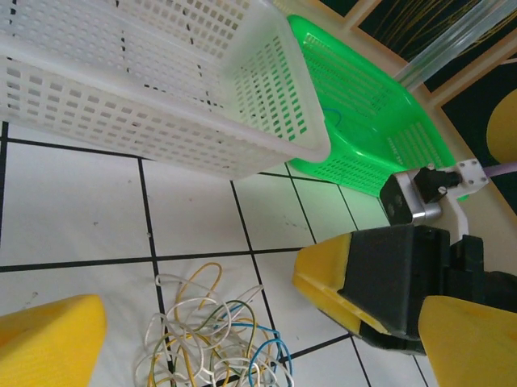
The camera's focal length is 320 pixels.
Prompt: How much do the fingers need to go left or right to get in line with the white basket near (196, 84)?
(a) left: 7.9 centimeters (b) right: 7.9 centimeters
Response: a

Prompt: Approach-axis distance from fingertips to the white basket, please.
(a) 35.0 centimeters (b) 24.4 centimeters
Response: a

